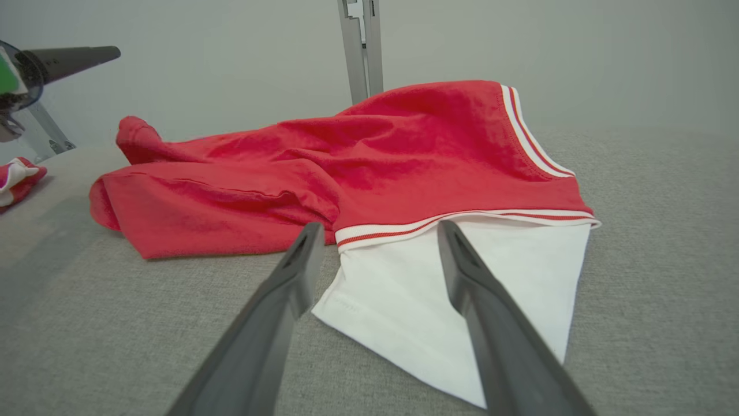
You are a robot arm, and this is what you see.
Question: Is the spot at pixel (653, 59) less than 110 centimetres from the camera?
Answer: Yep

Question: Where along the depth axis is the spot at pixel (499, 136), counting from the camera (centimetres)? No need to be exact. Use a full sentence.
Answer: The spot at pixel (499, 136) appears at a camera distance of 26 centimetres.

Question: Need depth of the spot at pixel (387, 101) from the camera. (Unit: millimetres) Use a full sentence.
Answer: In this image, the depth of the spot at pixel (387, 101) is roughly 311 millimetres.

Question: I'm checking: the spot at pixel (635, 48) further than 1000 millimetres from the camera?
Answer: Nope

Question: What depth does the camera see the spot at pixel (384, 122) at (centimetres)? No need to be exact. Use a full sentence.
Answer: The z-distance from the camera to the spot at pixel (384, 122) is 29 centimetres.

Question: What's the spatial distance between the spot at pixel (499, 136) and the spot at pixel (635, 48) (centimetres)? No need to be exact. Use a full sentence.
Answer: The distance of the spot at pixel (499, 136) from the spot at pixel (635, 48) is about 51 centimetres.

